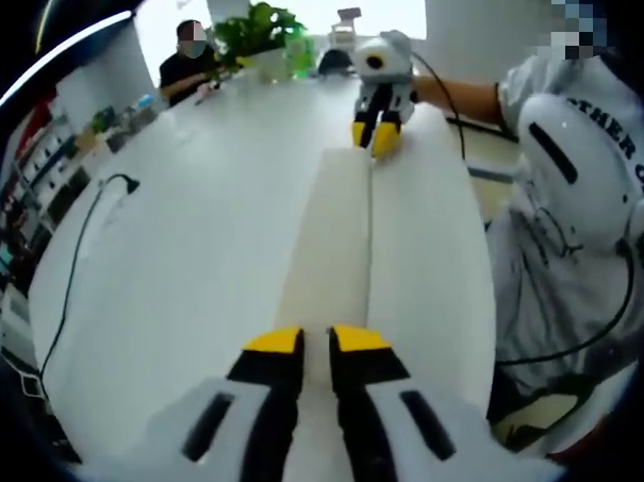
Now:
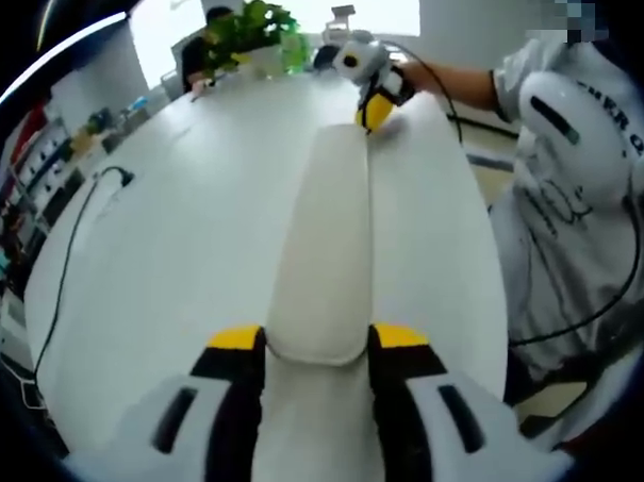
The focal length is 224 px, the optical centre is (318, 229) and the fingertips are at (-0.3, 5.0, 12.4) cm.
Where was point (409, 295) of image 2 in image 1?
[401, 313]
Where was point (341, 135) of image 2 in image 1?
[347, 157]
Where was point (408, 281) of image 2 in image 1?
[401, 300]
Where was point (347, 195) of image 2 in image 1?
[347, 218]
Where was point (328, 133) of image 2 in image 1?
[334, 154]
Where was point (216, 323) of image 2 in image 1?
[224, 332]
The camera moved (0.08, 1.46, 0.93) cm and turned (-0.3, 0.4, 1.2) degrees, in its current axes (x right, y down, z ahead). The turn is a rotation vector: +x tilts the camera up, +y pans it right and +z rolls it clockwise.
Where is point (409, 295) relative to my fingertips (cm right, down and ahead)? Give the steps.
Match in image 1: (401, 313)
Lens distortion: too large to triangulate
Estimated depth ≈ 14.0 cm
Right of the camera ≈ 6.2 cm
Down from the camera ≈ 4.5 cm
Offset = (right, down, depth) - fingertips = (6.2, 4.5, 14.0) - (-0.3, 5.0, 12.4) = (6.5, -0.5, 1.6) cm
Would the fingertips close on that exact spot? no
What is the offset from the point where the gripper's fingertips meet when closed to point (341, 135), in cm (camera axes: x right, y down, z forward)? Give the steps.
Match in image 1: (347, 157)
Lens distortion: too large to triangulate
Estimated depth ≈ 23.6 cm
Right of the camera ≈ 2.5 cm
Down from the camera ≈ -10.7 cm
Offset = (right, down, depth) - fingertips = (2.5, -10.7, 23.6) - (-0.3, 5.0, 12.4) = (2.8, -15.7, 11.2) cm
Would the fingertips close on that exact spot? no
